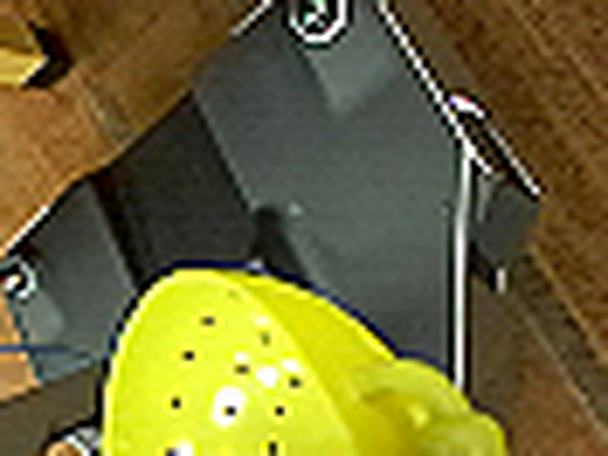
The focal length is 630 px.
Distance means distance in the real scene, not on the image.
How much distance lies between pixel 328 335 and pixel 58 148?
1.108 m

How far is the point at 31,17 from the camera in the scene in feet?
3.783

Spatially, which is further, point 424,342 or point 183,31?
point 183,31

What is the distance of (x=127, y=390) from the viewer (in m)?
0.190

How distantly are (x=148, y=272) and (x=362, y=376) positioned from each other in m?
0.631

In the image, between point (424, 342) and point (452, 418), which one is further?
point (424, 342)

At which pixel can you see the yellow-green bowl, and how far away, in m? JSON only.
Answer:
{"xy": [272, 431], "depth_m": 0.178}

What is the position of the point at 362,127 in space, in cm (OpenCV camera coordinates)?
(5.6, -9.5, 59.3)

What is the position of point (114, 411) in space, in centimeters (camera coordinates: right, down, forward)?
(-5.8, 5.6, 19.2)

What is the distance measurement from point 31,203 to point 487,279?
36.77 inches

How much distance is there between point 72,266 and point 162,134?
201 millimetres

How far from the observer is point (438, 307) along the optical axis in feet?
1.811

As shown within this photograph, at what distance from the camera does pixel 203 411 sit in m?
0.186

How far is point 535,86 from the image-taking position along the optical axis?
0.784 m

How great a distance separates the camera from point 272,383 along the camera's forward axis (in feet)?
0.584

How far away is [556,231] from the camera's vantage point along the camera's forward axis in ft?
2.585

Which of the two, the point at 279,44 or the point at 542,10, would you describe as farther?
the point at 542,10

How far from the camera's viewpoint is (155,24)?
40.83 inches
